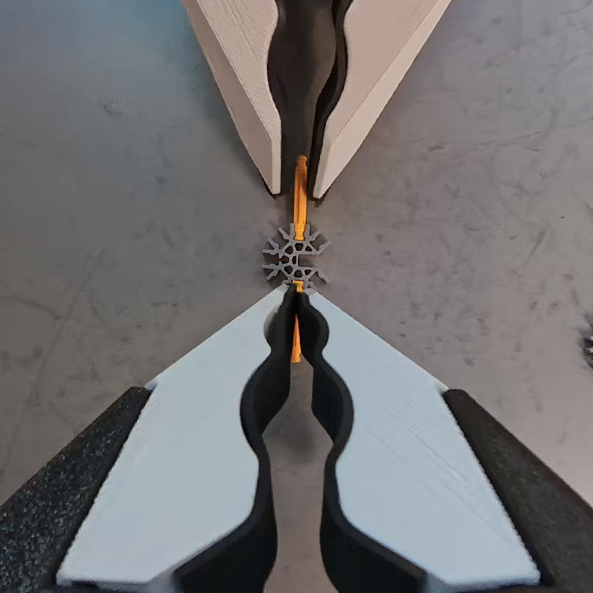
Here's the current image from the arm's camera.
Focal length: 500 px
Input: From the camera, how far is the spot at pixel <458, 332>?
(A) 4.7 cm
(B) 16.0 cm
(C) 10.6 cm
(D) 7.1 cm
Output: (B) 16.0 cm
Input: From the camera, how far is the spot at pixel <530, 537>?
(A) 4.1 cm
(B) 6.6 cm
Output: (B) 6.6 cm
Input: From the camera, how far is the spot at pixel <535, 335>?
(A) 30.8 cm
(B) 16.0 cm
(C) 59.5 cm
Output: (B) 16.0 cm
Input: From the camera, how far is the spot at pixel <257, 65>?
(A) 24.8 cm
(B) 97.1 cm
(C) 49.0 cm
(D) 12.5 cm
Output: (D) 12.5 cm
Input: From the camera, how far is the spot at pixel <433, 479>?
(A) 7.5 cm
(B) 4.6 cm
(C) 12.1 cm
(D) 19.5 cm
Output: (A) 7.5 cm
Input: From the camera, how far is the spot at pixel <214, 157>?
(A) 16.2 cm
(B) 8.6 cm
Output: (A) 16.2 cm
